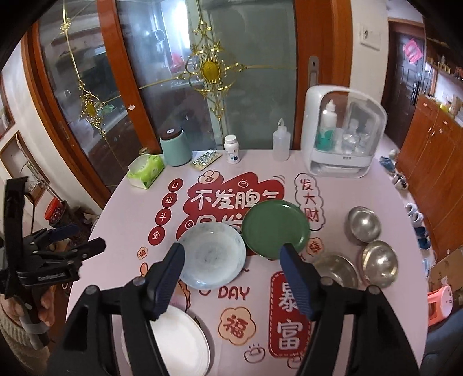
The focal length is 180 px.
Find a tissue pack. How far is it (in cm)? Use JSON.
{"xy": [146, 171], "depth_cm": 60.4}
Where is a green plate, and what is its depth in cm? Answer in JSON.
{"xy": [275, 228], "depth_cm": 45.2}
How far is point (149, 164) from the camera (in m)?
0.62
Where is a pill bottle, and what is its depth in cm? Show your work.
Pixel: (232, 149)
Endpoints: (230, 134), (233, 164)
Apparent size = sqrt((233 - 230)^2 + (164 - 134)^2) = 30 px
Real size: about 10.8 cm
Depth = focal length * real size / apparent size = 180 * 10.8 / 30 = 64.8 cm
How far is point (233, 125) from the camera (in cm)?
66.7
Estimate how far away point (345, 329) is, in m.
0.26
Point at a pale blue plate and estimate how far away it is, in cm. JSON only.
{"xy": [213, 257], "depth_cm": 41.9}
